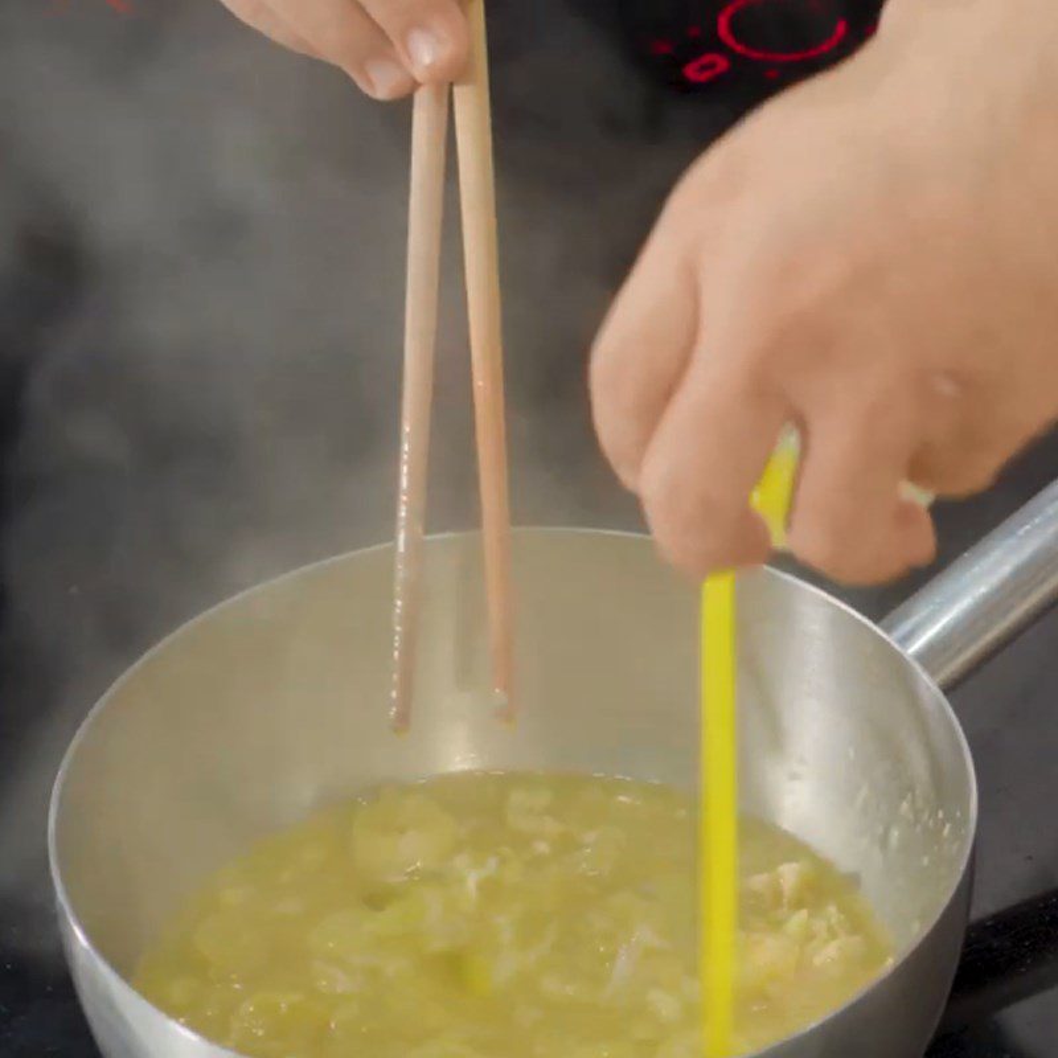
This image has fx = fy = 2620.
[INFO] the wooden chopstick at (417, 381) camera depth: 21.7 in
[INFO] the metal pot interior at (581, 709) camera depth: 25.5 in
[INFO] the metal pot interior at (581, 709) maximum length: 8.0 in
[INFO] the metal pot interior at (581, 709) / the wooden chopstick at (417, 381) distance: 5.1 in
